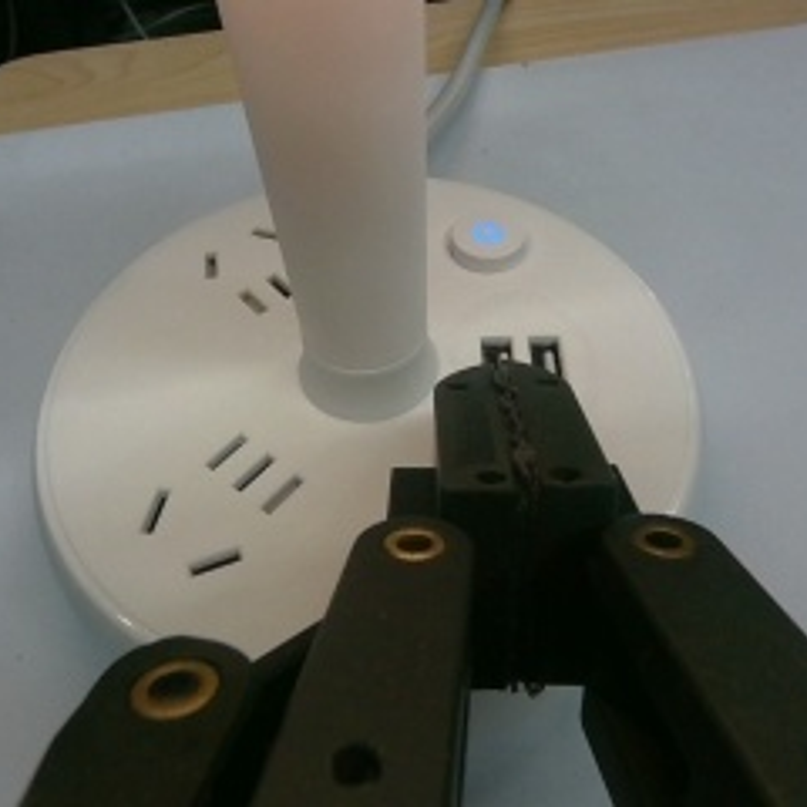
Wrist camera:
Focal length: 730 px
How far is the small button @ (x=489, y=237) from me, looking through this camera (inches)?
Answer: About 5.8 in.
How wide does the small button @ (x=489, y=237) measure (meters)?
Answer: About 0.016 m.
